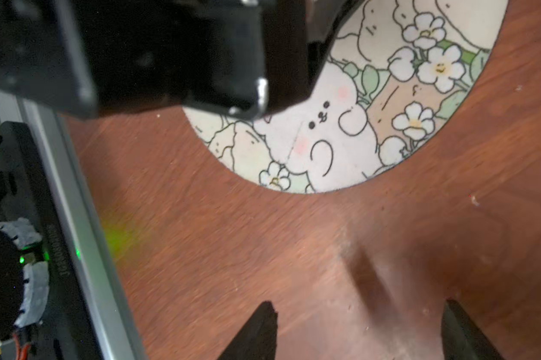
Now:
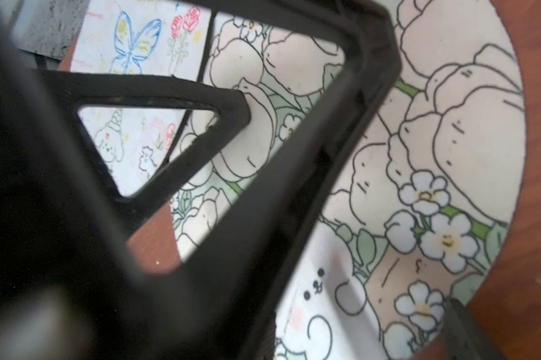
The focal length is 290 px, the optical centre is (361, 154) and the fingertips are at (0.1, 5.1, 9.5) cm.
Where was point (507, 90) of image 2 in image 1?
out of view
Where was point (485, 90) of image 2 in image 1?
out of view
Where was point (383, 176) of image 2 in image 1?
[390, 20]
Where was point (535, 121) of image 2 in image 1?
out of view
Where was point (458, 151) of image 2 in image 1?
out of view
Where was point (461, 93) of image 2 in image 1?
out of view
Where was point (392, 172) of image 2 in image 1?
[398, 16]
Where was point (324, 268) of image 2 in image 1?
[329, 100]
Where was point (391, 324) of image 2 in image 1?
[387, 138]
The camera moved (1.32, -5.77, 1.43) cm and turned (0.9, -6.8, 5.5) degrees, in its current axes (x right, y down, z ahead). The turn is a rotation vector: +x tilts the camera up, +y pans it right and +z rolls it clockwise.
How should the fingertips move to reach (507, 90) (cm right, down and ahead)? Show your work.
Match in image 1: out of view, so can't triangulate
Depth: about 8.7 cm
Right of the camera = (x - centre x) * depth / focal length = (507 - 361) * 8.7 / 290 = 4.4 cm
Down from the camera = (y - centre y) * depth / focal length = (90 - 154) * 8.7 / 290 = -1.9 cm
Offset = (right, down, depth) - fingertips = (4.4, -1.9, 8.7) - (0.1, 5.1, 9.5) = (4.3, -7.0, -0.8) cm
Between the fingers? no
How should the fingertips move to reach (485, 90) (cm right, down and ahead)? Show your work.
Match in image 1: out of view, so can't triangulate
Depth: about 8.9 cm
Right of the camera: about 3.8 cm
Down from the camera: about -1.8 cm
Offset = (right, down, depth) - fingertips = (3.8, -1.8, 8.9) - (0.1, 5.1, 9.5) = (3.7, -6.9, -0.6) cm
Between the fingers? no
